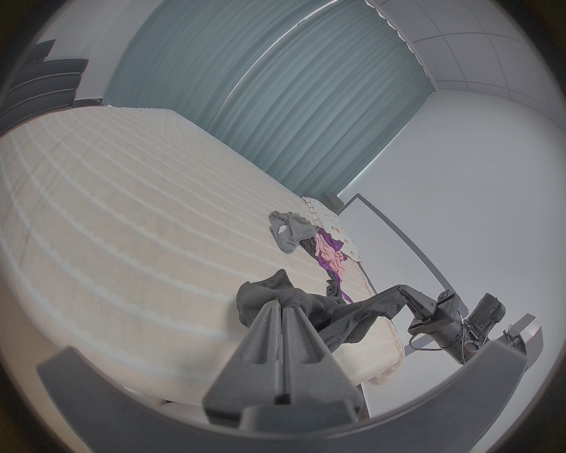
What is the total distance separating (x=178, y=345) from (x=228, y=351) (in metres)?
0.09

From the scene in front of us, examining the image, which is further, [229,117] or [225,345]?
[229,117]

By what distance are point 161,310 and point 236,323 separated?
0.15 m

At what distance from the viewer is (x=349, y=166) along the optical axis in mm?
1721

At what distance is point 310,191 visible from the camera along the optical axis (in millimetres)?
1876

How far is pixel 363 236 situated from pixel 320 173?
913mm

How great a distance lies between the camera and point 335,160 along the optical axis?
5.471 feet

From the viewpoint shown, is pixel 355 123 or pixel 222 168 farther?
pixel 355 123

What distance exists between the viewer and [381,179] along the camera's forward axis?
1.44 meters

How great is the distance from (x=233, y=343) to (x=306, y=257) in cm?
50.2

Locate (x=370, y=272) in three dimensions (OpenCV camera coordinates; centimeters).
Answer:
(68.9, 35.9, 105.6)

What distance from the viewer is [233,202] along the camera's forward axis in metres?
0.60

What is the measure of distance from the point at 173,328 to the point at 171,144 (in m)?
0.75

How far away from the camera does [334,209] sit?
175.5 cm

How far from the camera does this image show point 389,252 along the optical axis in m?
1.01

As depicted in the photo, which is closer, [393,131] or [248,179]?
[248,179]

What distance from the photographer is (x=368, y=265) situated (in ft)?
3.61

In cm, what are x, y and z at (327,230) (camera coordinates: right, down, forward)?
(33.0, 3.2, 108.2)

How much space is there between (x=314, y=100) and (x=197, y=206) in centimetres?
159.8

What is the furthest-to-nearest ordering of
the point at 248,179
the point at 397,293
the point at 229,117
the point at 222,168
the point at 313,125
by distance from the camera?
the point at 313,125 → the point at 229,117 → the point at 248,179 → the point at 222,168 → the point at 397,293

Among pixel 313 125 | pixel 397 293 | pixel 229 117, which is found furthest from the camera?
pixel 313 125

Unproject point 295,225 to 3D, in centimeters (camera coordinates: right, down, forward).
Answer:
(5.5, -0.5, 62.6)

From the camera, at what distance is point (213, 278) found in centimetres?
31.4
